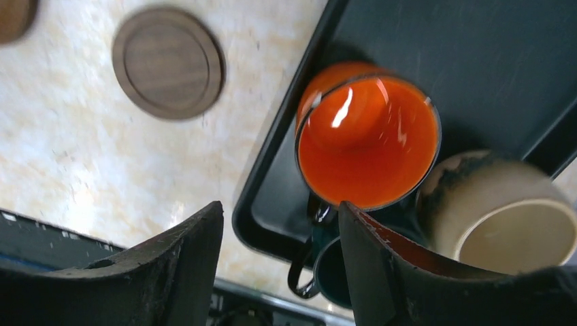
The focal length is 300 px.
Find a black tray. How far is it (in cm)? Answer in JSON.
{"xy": [486, 52], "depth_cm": 23.1}
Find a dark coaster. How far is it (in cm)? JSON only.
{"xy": [167, 54], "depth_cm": 23.3}
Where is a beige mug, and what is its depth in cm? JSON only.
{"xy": [477, 186], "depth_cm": 20.2}
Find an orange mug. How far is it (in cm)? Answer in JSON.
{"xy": [367, 144], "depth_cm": 24.4}
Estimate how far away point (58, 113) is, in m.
0.262
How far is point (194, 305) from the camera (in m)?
0.099
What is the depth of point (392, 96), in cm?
22.1
